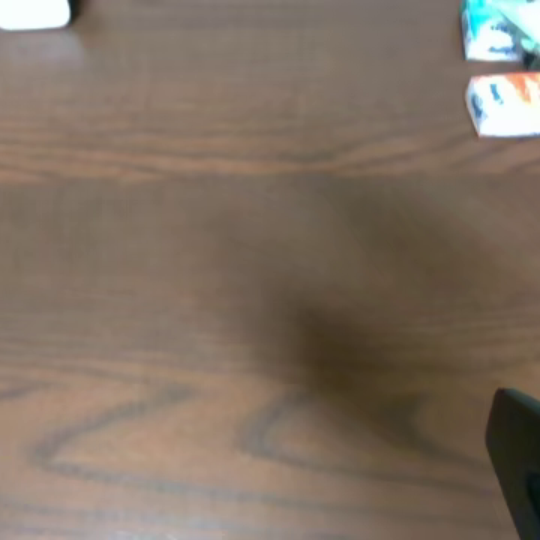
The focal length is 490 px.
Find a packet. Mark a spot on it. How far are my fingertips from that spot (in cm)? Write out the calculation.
Where the fingertips would meet: at (222, 446), depth ≈ 9.5 cm
Packet: at (522, 105), depth ≈ 38.9 cm
Ahead = object depth - fingertip depth = 38.9 - 9.5 = 29.4 cm
Right of the fingertips ≈ 24.1 cm
Down from the fingertips ≈ -16.6 cm
Distance = √(ahead² + right² + down²) = √(29.4² + 24.1² + (-16.6)²) = 41.5 cm
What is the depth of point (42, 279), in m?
0.382
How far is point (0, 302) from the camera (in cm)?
37.6
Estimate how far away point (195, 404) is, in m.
0.330
